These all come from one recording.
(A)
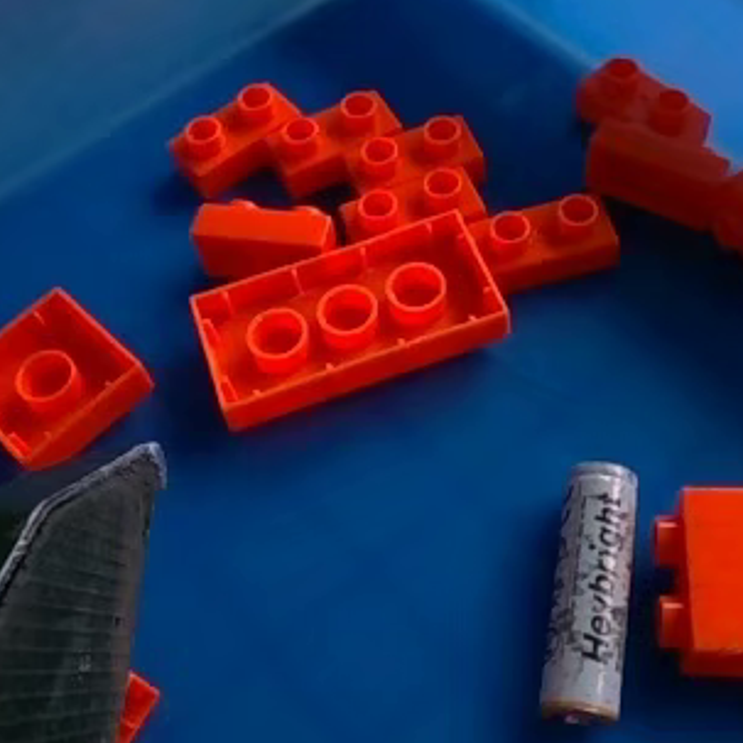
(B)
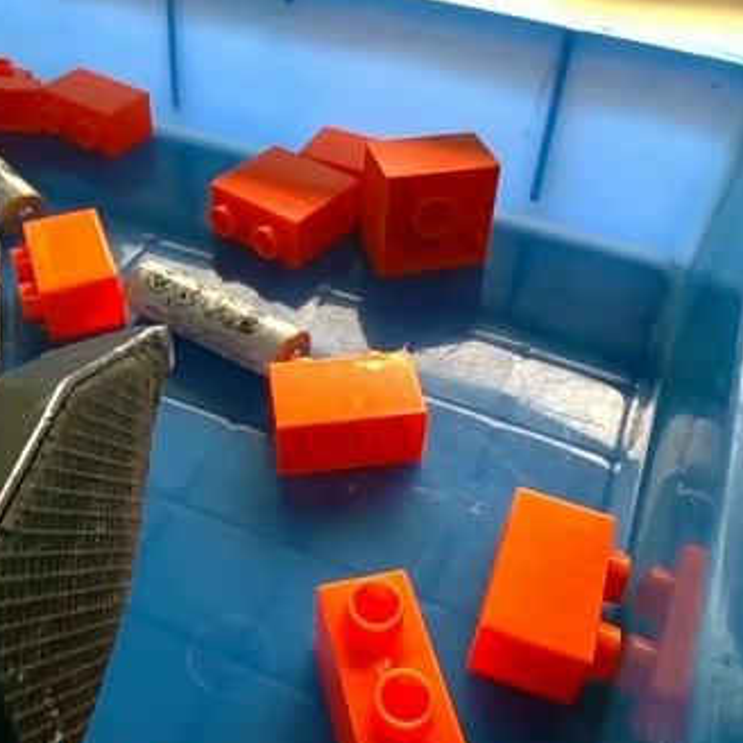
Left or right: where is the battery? Left
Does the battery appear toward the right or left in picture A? Right
